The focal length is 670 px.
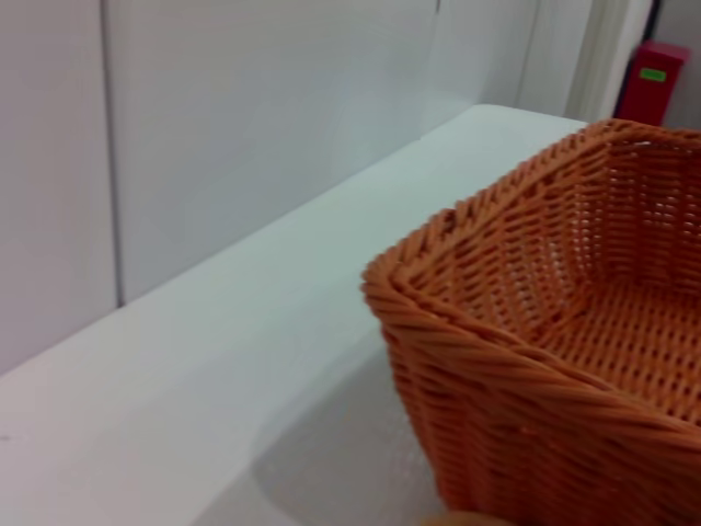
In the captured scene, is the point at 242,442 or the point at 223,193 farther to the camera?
the point at 223,193

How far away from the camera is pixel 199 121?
0.447 meters

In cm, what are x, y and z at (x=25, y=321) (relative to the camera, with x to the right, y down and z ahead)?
(-17.8, 3.1, 37.7)

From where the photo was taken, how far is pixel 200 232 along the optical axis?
0.486 metres

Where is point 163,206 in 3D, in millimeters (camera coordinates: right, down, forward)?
(-119, -40, 445)

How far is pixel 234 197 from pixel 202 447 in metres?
0.223

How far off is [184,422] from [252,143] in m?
0.234

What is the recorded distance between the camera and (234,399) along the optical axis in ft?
1.219

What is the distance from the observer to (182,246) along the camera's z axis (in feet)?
1.552

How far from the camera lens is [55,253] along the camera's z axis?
1.247ft

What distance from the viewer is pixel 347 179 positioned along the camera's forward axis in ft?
2.143

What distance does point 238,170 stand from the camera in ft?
1.644

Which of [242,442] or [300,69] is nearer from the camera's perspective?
[242,442]

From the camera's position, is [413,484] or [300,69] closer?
[413,484]

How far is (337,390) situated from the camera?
1.266 feet

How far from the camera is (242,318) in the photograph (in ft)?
1.447

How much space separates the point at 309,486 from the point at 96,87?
0.789 feet

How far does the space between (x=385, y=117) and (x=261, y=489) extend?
0.452 m

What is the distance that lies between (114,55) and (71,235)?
104 mm

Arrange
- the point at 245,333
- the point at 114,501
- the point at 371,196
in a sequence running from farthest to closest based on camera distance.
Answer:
the point at 371,196, the point at 245,333, the point at 114,501

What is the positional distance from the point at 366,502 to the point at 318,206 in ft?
1.107

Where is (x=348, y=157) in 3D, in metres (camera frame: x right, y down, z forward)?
(0.005, -0.105, 0.642)

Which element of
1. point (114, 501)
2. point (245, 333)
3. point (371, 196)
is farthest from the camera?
point (371, 196)
